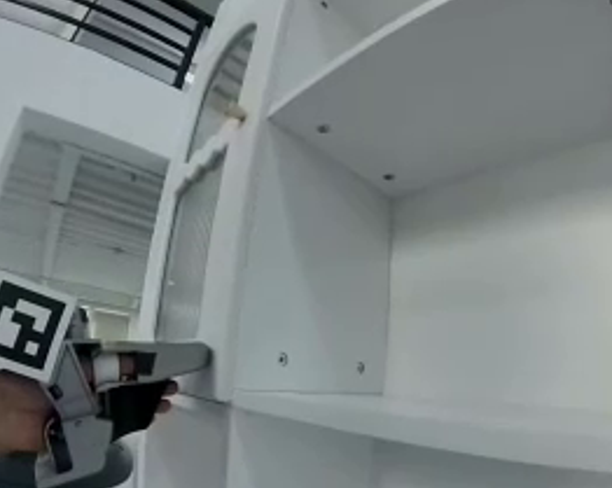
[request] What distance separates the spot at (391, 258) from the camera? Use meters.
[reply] Around 0.514 meters
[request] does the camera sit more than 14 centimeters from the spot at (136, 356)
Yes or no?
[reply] Yes
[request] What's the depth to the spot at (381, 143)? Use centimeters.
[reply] Around 43.2 centimeters
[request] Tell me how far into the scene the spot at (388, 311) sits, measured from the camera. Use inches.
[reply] Around 19.1 inches
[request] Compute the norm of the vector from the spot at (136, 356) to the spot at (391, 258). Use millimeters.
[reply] Around 369 millimeters
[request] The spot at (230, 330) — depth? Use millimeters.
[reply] Around 324 millimeters
